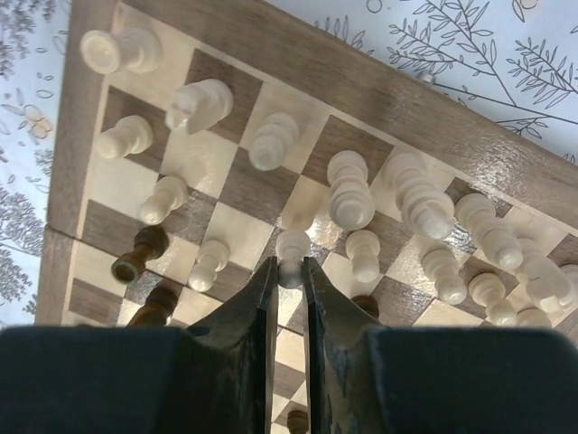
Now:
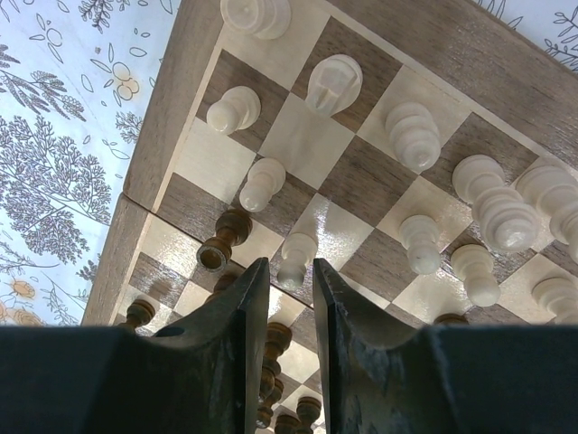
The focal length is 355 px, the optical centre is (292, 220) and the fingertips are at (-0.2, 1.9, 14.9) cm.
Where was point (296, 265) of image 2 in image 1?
[207, 268]
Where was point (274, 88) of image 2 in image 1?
[160, 114]
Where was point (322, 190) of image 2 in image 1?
[222, 198]
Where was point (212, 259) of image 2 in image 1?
[126, 274]
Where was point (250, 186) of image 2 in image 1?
[150, 203]
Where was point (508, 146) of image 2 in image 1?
[367, 141]
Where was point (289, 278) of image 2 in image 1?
[202, 280]
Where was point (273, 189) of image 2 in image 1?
[174, 203]
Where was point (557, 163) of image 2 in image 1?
[411, 150]
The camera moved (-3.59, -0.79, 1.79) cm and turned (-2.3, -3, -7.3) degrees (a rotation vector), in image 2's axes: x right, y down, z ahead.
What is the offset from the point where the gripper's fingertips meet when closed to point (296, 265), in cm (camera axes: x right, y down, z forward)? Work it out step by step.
In image 1: (207, 268)
Lens distortion: small
Corrected for the turn = (207, 268) rotated by (2.3, 3, 7.3) degrees = (222, 243)
Disparity in x = 222 - 296 = -74 px
Pixels from centre = 222 - 292 = -70 px
Depth = (focal length × move right - pixels from centre × move ahead) / disparity = (355 × (-3.59) - (-70) × 1.79) / (-74) = (-1274.45 - (-125.3)) / (-74) = -1149.15 / (-74) = 15.5 cm
Right of the camera = (x - centre x) × depth / focal length = (296 - 292) × 15.5 / 355 = 0.2 cm
Down from the camera = (y - centre y) × depth / focal length = (265 - 220) × 15.5 / 355 = 2.0 cm
From the fingertips = (right, down, depth) - fingertips = (0.2, 2.0, 15.5) - (-0.2, 1.9, 14.9) = (0.4, 0.1, 0.6) cm
Between the fingers? yes
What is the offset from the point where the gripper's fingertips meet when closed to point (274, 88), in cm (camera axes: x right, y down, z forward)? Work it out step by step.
In image 1: (160, 114)
Lens distortion: small
Corrected for the turn = (160, 114) rotated by (2.3, 3, 7.3) degrees = (194, 85)
Disparity in x = 194 - 274 = -80 px
Pixels from centre = 194 - 292 = -98 px
Depth = (focal length × move right - pixels from centre × move ahead) / disparity = (355 × (-3.59) - (-98) × 1.79) / (-80) = (-1274.45 - (-175.42)) / (-80) = -1099.03 / (-80) = 13.7 cm
Right of the camera = (x - centre x) × depth / focal length = (274 - 292) × 13.7 / 355 = -0.7 cm
Down from the camera = (y - centre y) × depth / focal length = (88 - 220) × 13.7 / 355 = -5.1 cm
From the fingertips = (right, down, depth) - fingertips = (-0.7, -5.1, 13.7) - (-0.2, 1.9, 14.9) = (-0.5, -7.0, -1.2) cm
Between the fingers? no
